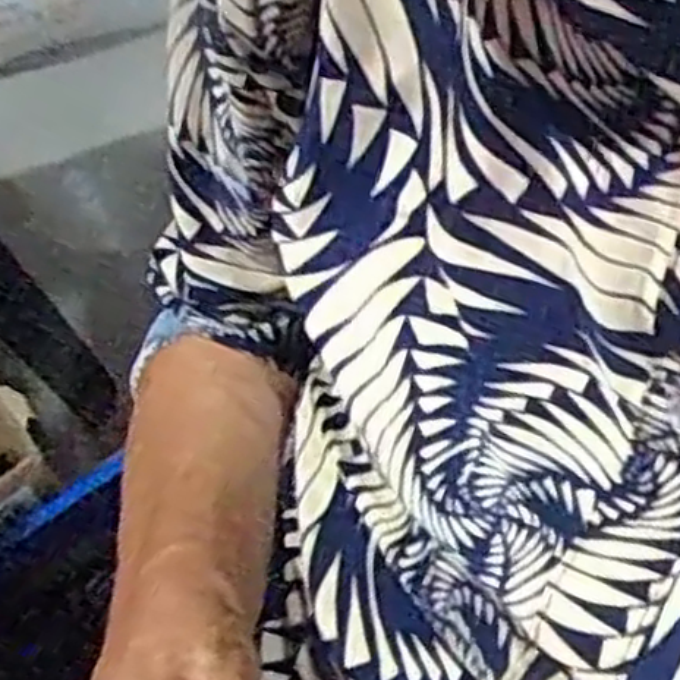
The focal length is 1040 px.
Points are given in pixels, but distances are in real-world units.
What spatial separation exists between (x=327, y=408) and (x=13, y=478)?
0.450 meters

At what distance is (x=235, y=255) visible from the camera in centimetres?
34.5

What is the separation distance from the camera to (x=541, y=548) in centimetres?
22.5

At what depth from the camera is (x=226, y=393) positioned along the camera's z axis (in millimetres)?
339

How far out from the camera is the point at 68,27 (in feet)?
5.042

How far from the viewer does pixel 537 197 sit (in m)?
0.206

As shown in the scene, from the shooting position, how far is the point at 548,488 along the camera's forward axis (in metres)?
0.231

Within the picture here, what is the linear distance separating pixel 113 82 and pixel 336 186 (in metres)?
1.444

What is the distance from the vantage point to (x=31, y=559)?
726mm

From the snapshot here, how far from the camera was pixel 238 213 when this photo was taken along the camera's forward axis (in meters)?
0.331

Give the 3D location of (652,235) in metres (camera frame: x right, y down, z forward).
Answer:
(0.059, -0.020, 0.189)

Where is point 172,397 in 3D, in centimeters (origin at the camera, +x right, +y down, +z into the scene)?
(-5.5, 1.8, 35.7)

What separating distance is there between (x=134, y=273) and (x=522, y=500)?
149.7cm

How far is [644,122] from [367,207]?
0.088 m

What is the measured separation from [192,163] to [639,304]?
0.173m

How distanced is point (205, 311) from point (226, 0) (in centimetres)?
13.4

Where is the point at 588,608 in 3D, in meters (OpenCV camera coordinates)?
(0.051, 0.055, 0.212)

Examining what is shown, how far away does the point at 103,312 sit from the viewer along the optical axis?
1644mm
